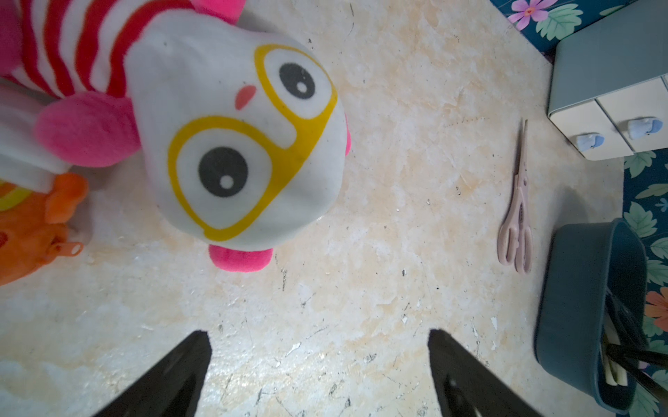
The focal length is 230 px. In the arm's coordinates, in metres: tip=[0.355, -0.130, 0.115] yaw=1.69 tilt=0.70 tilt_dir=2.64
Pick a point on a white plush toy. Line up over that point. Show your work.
White plush toy: at (235, 144)
Spot straight below the gripper: (267, 288)
Error right in the picture ~ -0.034 m
Error up in the picture ~ 0.078 m
Picture right, in the arm's axes = (cos(yaw), sin(yaw)) = (cos(1.69), sin(1.69)) = (-0.119, 0.993)
Picture up, in the arm's axes = (-sin(yaw), cos(yaw)) = (-0.993, -0.119)
Move = error right * picture right + error up * picture up = -0.034 * (-0.119, 0.993) + 0.078 * (-0.993, -0.119) = (-0.073, -0.043) m
Target = tip + move = (0.355, -0.130) + (-0.073, -0.043) = (0.282, -0.173) m
Length of the move = sqrt((-0.073)**2 + (-0.043)**2) = 0.085 m
Lined up before moving (within 0.02 m)? 0.085 >= 0.02, so no
